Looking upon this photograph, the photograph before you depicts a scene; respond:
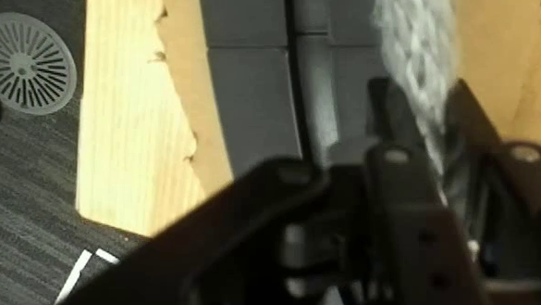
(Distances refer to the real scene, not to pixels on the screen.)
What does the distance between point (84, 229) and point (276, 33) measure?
1.550m

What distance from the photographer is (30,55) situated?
144.5 cm

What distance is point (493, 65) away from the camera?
0.215 meters

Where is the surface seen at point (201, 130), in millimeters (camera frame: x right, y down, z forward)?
(-24, -8, 243)

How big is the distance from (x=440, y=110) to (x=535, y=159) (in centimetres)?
3.1

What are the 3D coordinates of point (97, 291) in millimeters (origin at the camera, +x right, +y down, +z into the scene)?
(-23, 18, 93)

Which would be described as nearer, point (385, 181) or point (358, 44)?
point (385, 181)

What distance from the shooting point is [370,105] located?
15.6 cm

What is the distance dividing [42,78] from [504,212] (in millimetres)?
1458

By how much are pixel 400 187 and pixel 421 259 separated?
2.5 centimetres

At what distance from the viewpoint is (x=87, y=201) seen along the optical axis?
0.357 metres

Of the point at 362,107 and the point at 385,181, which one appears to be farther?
the point at 362,107

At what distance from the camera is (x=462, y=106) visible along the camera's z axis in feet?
0.489

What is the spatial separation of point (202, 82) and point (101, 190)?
0.471ft

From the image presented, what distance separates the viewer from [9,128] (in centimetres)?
155.8

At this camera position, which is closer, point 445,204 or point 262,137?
point 445,204

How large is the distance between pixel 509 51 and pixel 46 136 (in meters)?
1.454

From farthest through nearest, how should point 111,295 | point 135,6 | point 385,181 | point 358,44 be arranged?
point 135,6 > point 358,44 > point 385,181 > point 111,295

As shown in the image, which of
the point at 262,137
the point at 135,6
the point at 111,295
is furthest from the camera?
the point at 135,6

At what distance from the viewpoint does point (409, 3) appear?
5.52 inches

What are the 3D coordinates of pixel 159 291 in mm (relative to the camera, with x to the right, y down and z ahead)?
(-15, 18, 93)

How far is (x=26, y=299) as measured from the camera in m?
1.842

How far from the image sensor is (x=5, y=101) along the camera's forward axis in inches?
59.94
